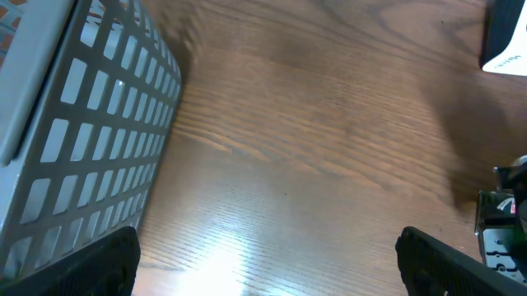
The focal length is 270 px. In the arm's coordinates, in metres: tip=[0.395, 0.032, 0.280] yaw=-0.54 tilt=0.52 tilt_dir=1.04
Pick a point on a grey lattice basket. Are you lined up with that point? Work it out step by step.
Grey lattice basket: pixel (90, 75)
Going straight down, the gripper lands at: (264, 185)
Error right in the image ≈ -0.112 m
Error up in the image ≈ 0.084 m
Image right, in the arm's axes = (cos(yaw), sin(yaw)) = (cos(-0.54), sin(-0.54)) = (0.858, -0.514)
Image up, in the arm's axes = (-sin(yaw), cos(yaw)) = (0.514, 0.858)
Move = error right * image right + error up * image up = -0.112 * (0.858, -0.514) + 0.084 * (0.514, 0.858) = (-0.053, 0.130) m
Goal = tip + move = (0.395, 0.032) + (-0.053, 0.130) = (0.342, 0.162) m
Length of the move = sqrt((-0.053)^2 + 0.130^2) = 0.140 m
Lined up (within 0.02 m)? 0.140 >= 0.02, so no
